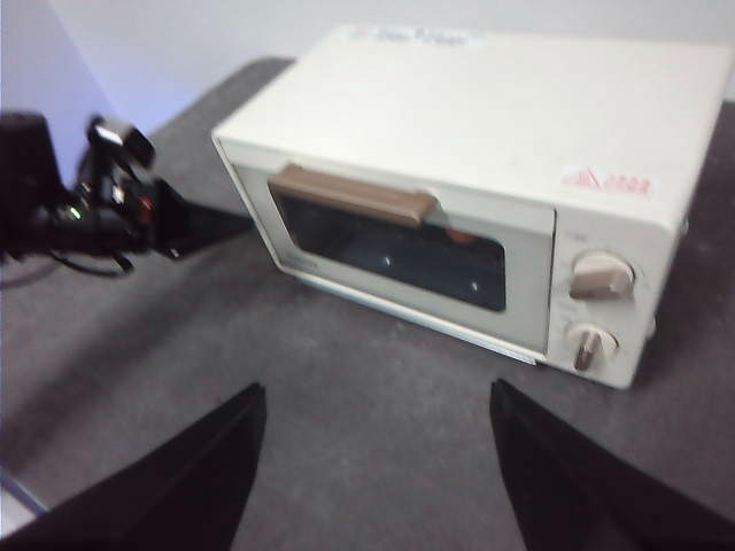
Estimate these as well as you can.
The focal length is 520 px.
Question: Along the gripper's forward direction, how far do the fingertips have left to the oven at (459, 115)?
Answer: Something like 29.8 cm.

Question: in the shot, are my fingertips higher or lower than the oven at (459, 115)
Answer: The fingertips are lower in the shot.

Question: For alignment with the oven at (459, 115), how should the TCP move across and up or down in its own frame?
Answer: It's 6.2 cm to the right and 4.3 cm up in the gripper's frame.

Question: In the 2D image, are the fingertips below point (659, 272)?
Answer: Yes.

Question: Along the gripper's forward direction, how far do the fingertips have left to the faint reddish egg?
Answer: Something like 26.3 cm.

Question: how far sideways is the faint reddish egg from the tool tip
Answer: Estimate: 6.1 cm to the right.

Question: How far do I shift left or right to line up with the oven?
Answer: Maybe 6.2 cm to the right.

